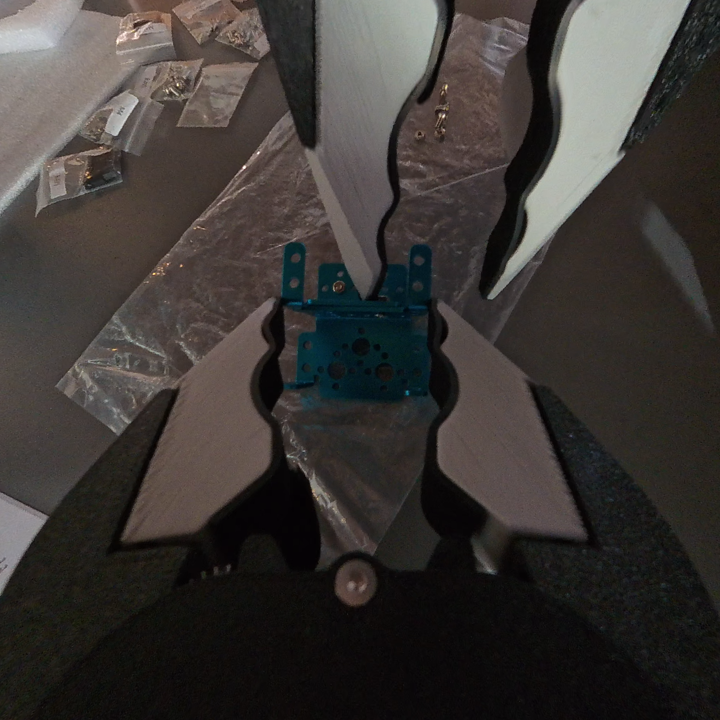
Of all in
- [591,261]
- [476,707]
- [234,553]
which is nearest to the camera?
[476,707]

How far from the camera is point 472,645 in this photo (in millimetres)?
48

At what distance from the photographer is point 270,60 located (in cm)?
24.7

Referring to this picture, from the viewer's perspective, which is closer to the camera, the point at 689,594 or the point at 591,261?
the point at 689,594

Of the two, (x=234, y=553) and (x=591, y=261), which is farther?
(x=591, y=261)

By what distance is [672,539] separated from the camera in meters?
0.062

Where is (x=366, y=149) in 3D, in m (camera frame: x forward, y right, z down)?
(0.092, 0.002, -0.054)

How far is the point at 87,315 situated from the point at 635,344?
0.266 meters

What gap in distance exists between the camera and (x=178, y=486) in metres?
0.070

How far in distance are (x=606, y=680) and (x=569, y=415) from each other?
5.0 cm

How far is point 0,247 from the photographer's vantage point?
0.758 ft

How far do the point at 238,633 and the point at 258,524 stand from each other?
0.078 feet

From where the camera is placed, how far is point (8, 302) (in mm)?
216

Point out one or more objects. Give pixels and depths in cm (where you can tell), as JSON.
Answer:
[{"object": "blue metal bracket", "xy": [362, 362], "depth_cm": 16.4}, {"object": "clear plastic sheet", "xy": [213, 277]}, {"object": "white foam block", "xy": [9, 9]}, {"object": "dark table", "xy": [642, 374], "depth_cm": 15.1}]

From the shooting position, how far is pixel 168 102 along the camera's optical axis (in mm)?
249

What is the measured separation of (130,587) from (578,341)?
0.167 metres

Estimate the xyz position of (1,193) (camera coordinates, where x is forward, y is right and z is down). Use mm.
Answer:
(241, -234, -110)

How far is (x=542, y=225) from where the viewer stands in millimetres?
111
